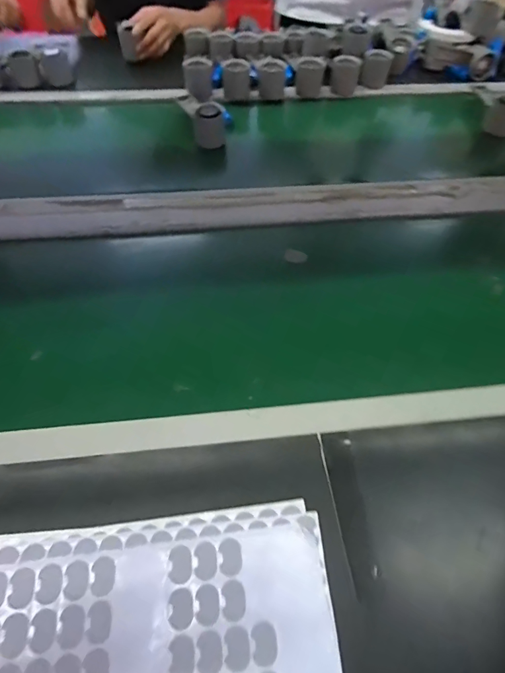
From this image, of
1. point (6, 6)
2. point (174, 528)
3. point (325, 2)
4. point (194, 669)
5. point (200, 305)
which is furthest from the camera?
point (325, 2)

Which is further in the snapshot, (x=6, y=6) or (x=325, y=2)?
(x=325, y=2)

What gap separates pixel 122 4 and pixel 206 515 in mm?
1332

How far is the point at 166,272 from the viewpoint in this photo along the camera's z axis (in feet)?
2.322

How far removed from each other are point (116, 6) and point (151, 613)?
1392 millimetres

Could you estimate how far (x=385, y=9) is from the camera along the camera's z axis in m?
1.103

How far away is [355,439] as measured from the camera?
0.406 meters

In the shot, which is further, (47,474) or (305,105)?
(305,105)

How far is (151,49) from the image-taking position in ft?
2.918

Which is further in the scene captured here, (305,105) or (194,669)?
(305,105)

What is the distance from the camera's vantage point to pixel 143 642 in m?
0.313

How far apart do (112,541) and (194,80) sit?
0.861 m

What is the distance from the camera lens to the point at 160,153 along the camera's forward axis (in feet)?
3.909

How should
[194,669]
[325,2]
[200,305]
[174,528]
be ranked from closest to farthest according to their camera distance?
[194,669], [174,528], [200,305], [325,2]

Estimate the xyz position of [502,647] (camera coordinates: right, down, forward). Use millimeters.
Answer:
(219, 272, 340)

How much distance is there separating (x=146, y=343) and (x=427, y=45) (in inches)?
39.00

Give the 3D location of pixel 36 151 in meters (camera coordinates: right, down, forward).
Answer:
(-0.550, -0.471, 0.989)

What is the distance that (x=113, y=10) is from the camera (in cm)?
107.5

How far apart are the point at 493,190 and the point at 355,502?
1.942 feet

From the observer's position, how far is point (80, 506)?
0.369m

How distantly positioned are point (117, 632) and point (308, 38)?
112.6cm

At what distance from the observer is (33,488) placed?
1.220 ft

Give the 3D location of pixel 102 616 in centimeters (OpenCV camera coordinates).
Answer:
(-12.5, 23.2, 32.3)
